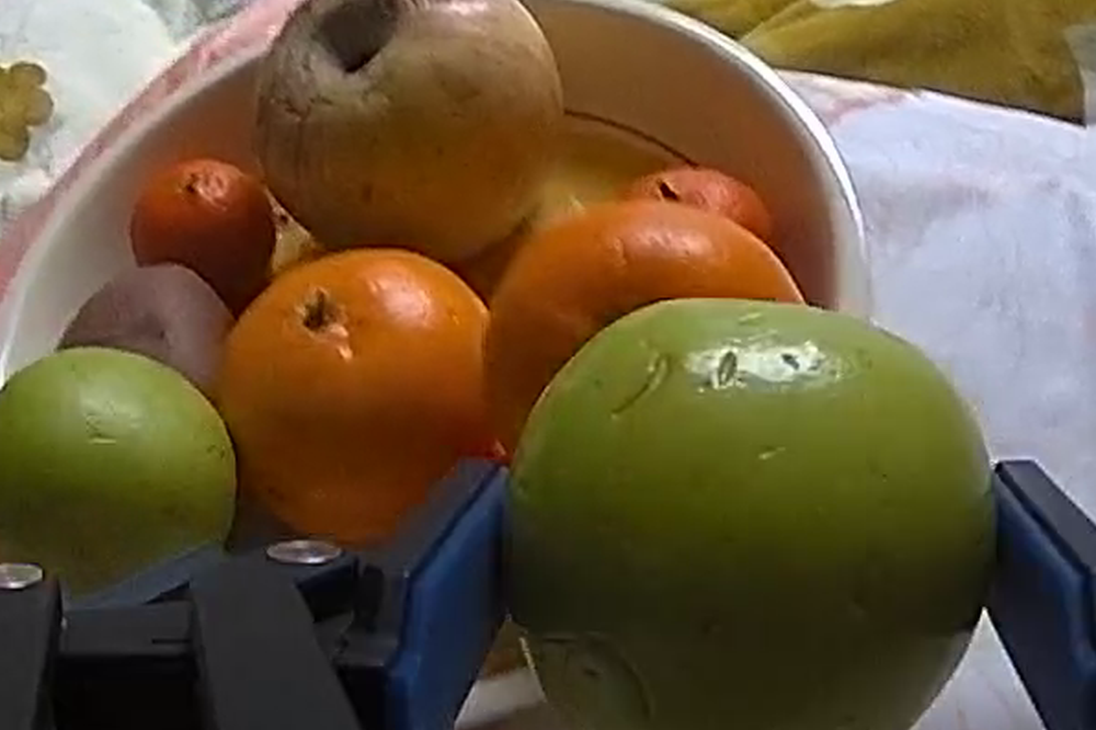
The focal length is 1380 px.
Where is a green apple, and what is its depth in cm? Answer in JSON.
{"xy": [754, 497], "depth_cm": 11.7}
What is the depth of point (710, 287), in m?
0.226
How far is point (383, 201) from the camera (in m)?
0.288
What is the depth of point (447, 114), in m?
0.287
